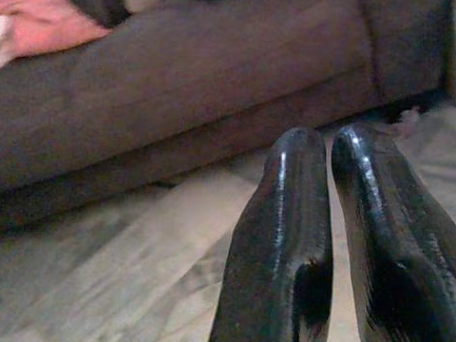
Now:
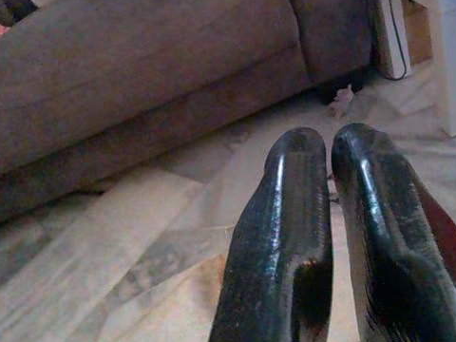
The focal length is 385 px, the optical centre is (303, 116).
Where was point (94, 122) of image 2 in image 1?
[175, 124]
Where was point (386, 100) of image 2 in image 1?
[452, 126]
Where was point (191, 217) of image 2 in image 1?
hidden
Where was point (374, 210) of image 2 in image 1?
on the gripper
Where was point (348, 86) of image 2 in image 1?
[412, 108]
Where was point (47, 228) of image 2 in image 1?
[125, 213]
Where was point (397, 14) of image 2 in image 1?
out of view
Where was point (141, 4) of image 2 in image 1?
[226, 19]
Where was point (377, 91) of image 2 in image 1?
[444, 116]
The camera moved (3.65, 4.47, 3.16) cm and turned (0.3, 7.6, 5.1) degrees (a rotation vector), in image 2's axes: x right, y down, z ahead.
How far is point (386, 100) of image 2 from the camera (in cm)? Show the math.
In image 1: (452, 126)
Lens distortion: small
With the camera's turn undone = (452, 126) rotated by (-0.3, -7.6, -5.1) degrees = (396, 117)
Disparity in y = 117 − 100 = 17 px
Pixels from centre = 117 − 116 = 1 px
Depth = (focal length × move down − pixels from centre × move ahead) / disparity = (385 × 4.47 − 1 × 3.16) / 17 = (1720.95 − 3.16) / 17 = 1717.79 / 17 = 101.0 cm
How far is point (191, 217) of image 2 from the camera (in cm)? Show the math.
In image 1: hidden, so can't triangulate
Depth ≈ 86.3 cm
